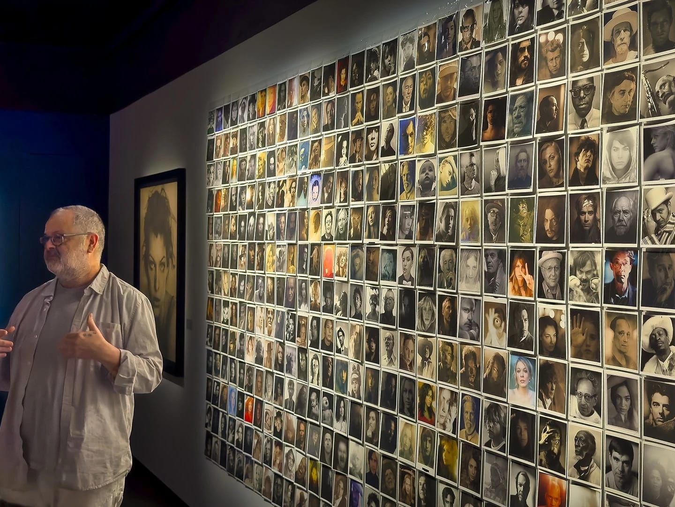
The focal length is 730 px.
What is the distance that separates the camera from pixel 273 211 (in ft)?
13.4

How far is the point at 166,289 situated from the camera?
580cm

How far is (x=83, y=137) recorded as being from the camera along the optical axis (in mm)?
7749

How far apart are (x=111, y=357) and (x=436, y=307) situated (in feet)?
4.28

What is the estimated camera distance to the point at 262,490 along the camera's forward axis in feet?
13.7

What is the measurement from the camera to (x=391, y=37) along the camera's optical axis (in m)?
3.04

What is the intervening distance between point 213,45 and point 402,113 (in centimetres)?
256

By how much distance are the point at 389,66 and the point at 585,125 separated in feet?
3.81

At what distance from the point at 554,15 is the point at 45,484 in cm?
267

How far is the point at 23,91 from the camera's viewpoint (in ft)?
24.4

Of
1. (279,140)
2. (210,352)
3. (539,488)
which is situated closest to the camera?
(539,488)

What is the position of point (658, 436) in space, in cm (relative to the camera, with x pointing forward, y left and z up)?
(187, -84, -48)

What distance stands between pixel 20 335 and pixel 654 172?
2603 millimetres

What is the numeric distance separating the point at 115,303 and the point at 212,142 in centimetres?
209

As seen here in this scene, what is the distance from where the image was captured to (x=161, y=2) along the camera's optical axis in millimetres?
5912

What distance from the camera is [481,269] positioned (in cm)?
250

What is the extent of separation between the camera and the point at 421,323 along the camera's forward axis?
2.81 metres

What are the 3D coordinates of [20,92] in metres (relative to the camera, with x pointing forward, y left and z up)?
(7.41, 3.15, 1.60)

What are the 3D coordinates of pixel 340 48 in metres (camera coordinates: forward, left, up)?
(3.47, -0.02, 0.98)

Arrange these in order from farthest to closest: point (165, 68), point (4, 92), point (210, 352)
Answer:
1. point (4, 92)
2. point (165, 68)
3. point (210, 352)

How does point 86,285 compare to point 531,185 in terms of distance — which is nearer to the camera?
point 531,185

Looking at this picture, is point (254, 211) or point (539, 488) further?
point (254, 211)
